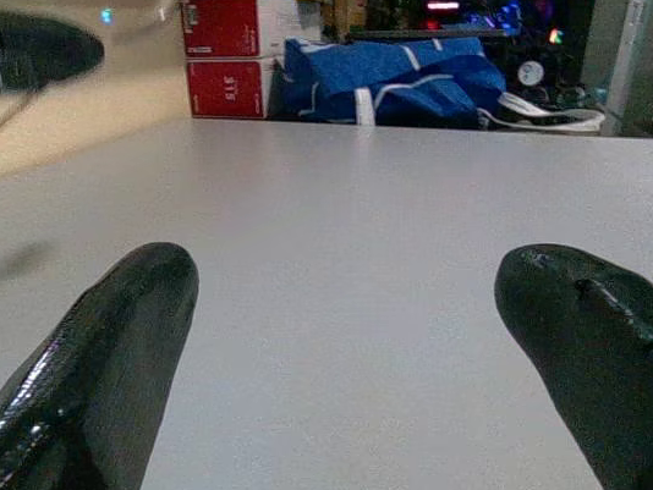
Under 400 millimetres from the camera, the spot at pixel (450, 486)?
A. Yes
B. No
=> A
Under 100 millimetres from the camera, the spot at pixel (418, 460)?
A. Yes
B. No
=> B
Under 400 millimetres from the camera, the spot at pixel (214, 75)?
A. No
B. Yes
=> A
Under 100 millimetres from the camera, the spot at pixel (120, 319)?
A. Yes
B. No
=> A
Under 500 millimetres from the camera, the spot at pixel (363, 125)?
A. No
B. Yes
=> A
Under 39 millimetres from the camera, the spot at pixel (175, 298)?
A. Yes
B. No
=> B
